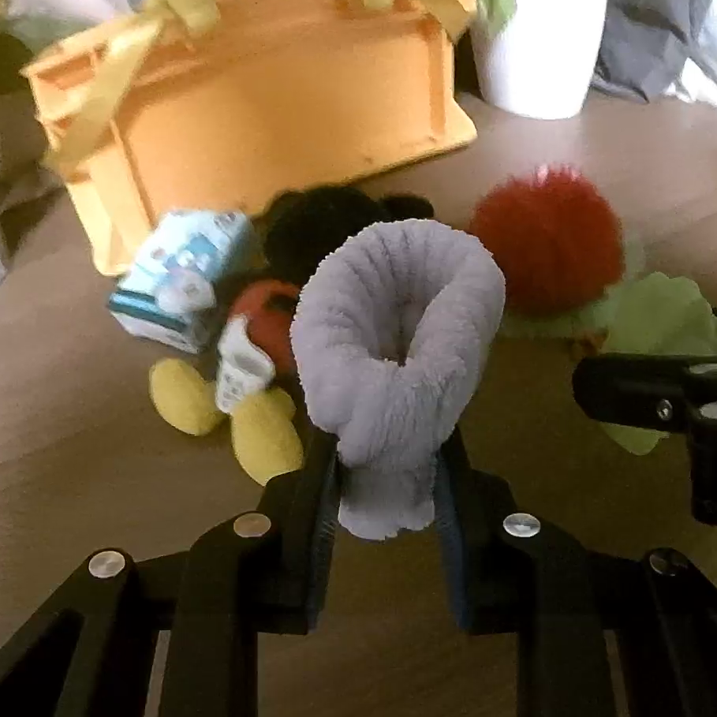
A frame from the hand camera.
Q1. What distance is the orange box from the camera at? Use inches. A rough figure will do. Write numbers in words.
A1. eleven inches

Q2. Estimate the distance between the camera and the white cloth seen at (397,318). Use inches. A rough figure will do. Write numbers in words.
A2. five inches

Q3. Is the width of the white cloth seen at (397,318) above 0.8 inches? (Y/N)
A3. Y

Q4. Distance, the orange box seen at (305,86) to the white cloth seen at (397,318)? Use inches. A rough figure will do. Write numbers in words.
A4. eight inches

